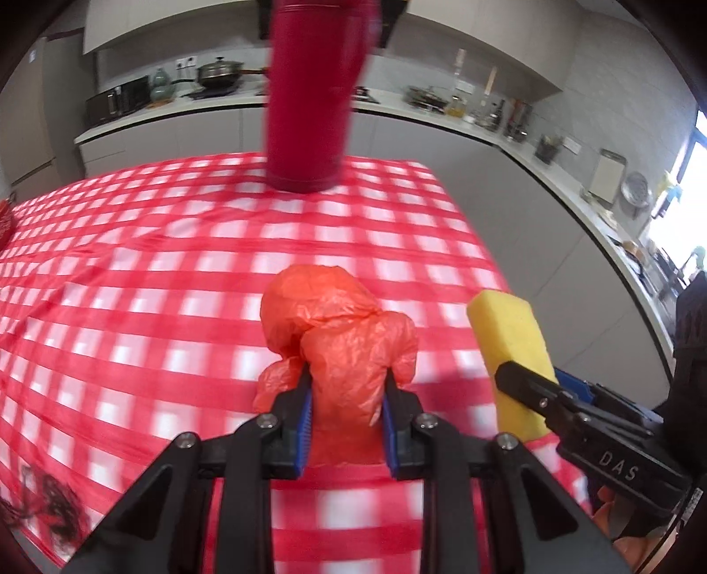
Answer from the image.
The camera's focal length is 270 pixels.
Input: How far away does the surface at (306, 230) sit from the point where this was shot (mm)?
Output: It's about 306 mm away.
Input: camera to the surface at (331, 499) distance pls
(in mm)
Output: Approximately 142 mm.
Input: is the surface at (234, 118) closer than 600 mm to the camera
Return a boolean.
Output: False
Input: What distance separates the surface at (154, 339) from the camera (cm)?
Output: Approximately 19.1 cm.
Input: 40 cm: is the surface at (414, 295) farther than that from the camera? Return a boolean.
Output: False
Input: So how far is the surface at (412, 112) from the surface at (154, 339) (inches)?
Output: roughly 66.5 in
